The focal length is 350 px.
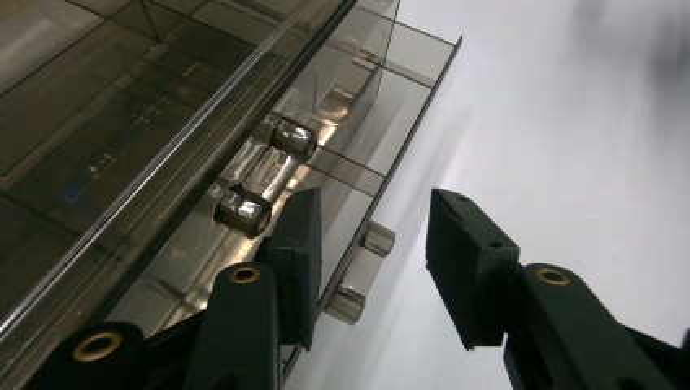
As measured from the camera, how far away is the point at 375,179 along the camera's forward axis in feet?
0.660

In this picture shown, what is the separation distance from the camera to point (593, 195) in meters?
0.213

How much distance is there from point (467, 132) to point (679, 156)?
5.81 inches

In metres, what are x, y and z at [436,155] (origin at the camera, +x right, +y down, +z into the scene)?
(0.055, -0.024, 0.214)

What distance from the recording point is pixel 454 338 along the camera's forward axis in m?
0.166

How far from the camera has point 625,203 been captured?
21.3 centimetres

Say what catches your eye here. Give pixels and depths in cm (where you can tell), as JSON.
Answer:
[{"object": "lowest drawer", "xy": [383, 114], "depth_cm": 22.3}, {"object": "clear handle", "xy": [363, 272]}, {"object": "box", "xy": [147, 122]}]

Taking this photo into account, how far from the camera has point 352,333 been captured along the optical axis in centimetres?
16.2

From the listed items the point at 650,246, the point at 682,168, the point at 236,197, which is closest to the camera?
the point at 236,197

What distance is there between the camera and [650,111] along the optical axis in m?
0.252

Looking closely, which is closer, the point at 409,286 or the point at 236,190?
the point at 236,190

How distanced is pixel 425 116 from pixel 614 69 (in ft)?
0.552

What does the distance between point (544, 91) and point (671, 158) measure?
9.2 centimetres

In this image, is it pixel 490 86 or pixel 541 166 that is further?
pixel 490 86

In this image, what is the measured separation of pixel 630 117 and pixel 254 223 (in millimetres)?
283

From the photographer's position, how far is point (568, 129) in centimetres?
23.5

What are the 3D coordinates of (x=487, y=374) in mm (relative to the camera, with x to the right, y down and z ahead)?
(65, 82, 161)

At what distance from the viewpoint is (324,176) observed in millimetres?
194
